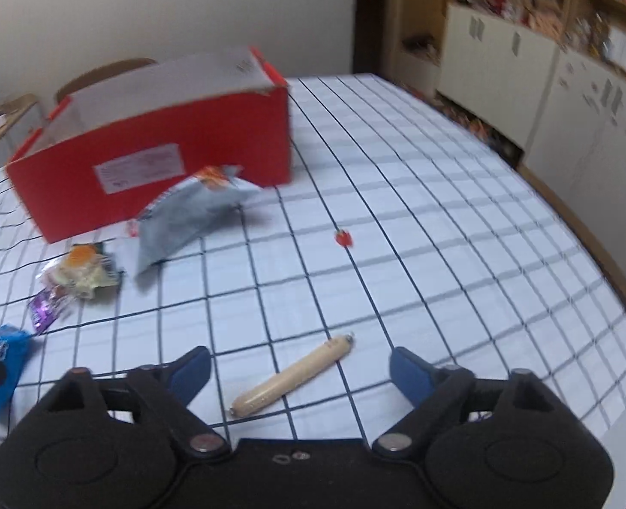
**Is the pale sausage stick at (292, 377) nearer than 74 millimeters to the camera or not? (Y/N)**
N

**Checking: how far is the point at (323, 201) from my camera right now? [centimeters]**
29.5 centimeters

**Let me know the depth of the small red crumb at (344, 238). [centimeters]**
25.8 centimeters

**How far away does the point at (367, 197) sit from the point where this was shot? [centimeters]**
30.0 centimeters

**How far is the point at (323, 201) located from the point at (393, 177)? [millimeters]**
88 millimeters

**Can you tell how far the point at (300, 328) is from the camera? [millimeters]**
205 millimeters

